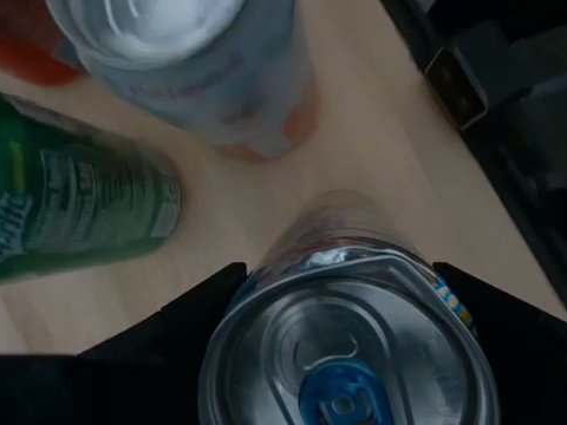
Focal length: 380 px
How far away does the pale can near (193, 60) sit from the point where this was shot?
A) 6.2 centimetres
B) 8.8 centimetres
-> B) 8.8 centimetres
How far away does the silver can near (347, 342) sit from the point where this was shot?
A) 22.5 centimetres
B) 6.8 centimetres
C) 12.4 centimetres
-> B) 6.8 centimetres
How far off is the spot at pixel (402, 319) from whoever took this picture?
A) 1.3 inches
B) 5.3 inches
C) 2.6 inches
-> C) 2.6 inches
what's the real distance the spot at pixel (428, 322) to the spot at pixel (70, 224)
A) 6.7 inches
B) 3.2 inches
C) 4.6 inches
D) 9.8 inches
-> C) 4.6 inches
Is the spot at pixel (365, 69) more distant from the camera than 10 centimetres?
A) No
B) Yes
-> B) Yes
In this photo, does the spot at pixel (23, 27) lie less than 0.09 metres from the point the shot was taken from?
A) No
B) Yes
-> A) No
